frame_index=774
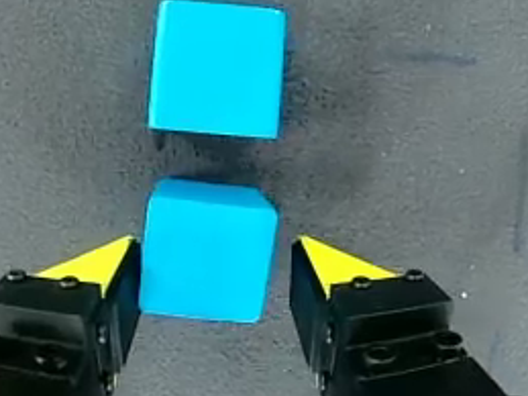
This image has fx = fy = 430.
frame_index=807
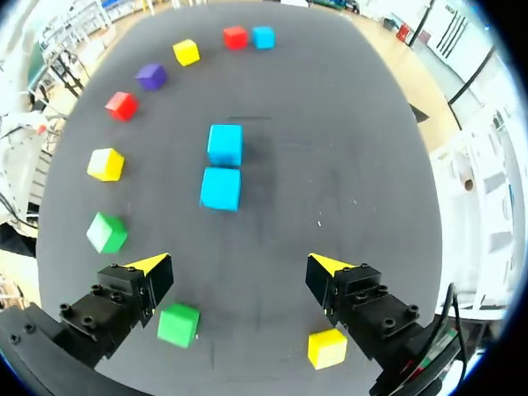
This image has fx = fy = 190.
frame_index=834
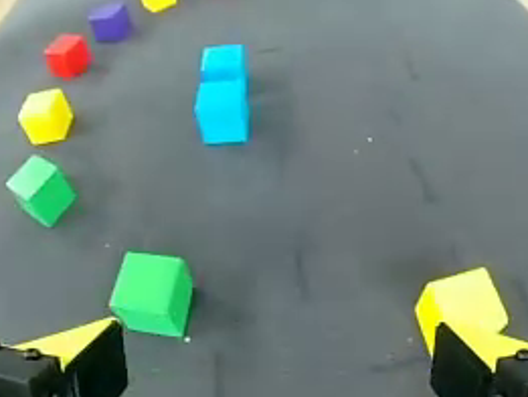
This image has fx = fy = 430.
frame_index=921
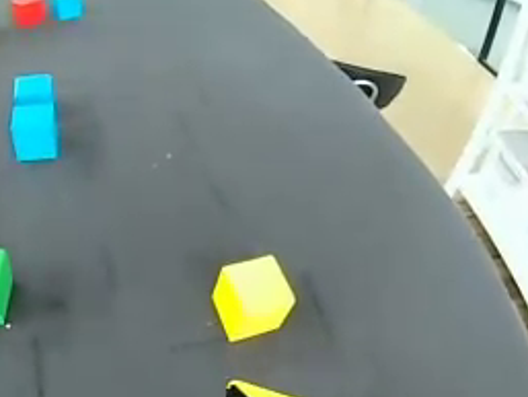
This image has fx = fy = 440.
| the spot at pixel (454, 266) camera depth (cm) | 31.6 |
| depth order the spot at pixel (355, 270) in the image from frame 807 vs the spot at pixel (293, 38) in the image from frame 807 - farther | spot at pixel (293, 38) in the image from frame 807 |
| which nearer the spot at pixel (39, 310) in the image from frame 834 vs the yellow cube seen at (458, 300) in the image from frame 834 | yellow cube seen at (458, 300) in the image from frame 834 |
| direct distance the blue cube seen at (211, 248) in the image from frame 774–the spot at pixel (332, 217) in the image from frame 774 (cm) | 4.9 |
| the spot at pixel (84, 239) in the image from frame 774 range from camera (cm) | 12.5 |
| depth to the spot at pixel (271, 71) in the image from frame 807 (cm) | 22.7 |
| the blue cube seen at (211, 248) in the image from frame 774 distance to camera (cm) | 9.9 |
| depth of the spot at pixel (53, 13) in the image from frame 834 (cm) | 48.0 |
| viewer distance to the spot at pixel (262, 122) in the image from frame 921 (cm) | 37.4 |
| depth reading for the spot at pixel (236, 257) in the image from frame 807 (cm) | 16.7 |
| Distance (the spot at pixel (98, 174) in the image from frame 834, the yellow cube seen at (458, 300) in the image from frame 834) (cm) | 23.7 |
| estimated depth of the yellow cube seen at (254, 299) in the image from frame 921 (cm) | 21.1 |
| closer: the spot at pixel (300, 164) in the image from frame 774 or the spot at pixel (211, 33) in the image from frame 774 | spot at pixel (211, 33) in the image from frame 774 |
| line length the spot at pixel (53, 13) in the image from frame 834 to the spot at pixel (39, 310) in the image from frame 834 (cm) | 43.0 |
